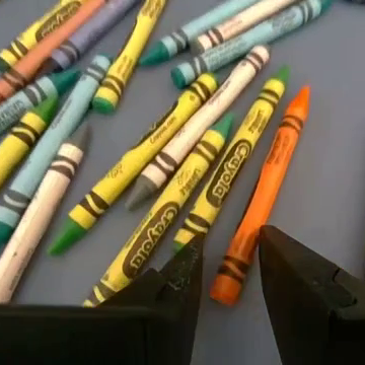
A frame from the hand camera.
Depth estimate for the spot at pixel (230, 54), please.
14.2 cm
Estimate how far the orange crayon at (264, 182) lies from the spot at pixel (24, 69) in the physical scene.
10.8 cm
I want to know how far the spot at pixel (361, 101) is from the spot at pixel (124, 285).
12.1 cm
The spot at pixel (24, 69) vs the spot at pixel (208, 298), which is nearer the lens?
the spot at pixel (208, 298)
the depth at the spot at pixel (124, 285)?
10.4 cm
how much behind the spot at pixel (206, 279) is the spot at pixel (119, 125)
2.4 cm
